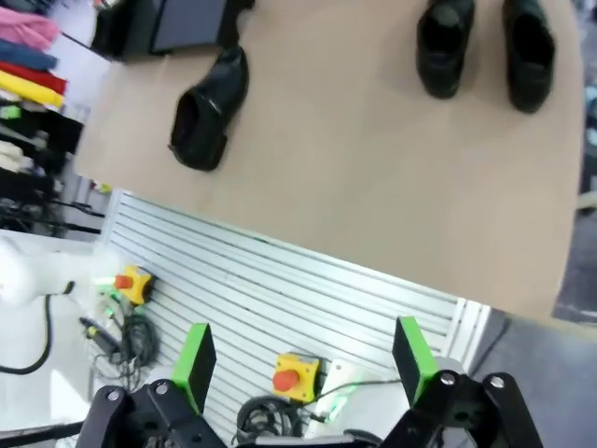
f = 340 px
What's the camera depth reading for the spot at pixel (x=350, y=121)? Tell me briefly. About 52.2cm from the camera.
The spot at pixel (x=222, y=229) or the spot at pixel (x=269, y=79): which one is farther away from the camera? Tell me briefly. I think the spot at pixel (x=222, y=229).
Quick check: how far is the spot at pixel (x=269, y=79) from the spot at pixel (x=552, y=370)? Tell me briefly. Roughly 139.8cm in a straight line.
